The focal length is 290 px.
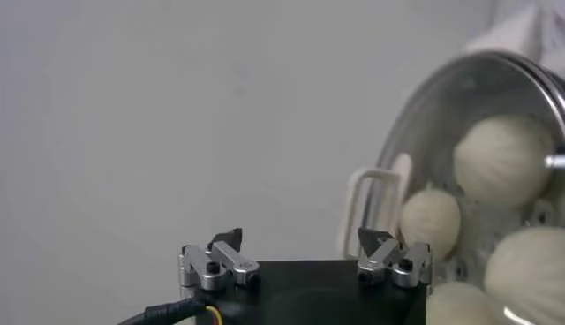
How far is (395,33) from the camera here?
0.553 metres

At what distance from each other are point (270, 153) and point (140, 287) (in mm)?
374

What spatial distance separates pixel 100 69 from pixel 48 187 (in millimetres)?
256

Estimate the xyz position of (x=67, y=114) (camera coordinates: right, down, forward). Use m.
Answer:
(-0.428, -0.100, 0.563)

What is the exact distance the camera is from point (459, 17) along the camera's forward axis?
1.826 ft

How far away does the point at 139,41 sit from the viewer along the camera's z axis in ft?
1.824

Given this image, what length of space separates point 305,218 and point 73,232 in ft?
1.519

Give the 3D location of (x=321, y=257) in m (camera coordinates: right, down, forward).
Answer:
(0.071, 0.180, 0.568)

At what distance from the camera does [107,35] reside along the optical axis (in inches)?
21.92

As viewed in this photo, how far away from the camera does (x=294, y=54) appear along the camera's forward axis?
549 millimetres

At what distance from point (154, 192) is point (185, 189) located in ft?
0.204

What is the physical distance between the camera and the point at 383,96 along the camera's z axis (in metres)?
0.557

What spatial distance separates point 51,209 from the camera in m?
0.573

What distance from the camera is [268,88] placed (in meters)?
0.552

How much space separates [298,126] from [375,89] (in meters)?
0.164

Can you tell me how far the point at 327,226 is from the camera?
56.6cm

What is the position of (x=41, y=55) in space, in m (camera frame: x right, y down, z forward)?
(-0.471, -0.213, 0.556)

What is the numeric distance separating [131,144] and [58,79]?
0.625ft
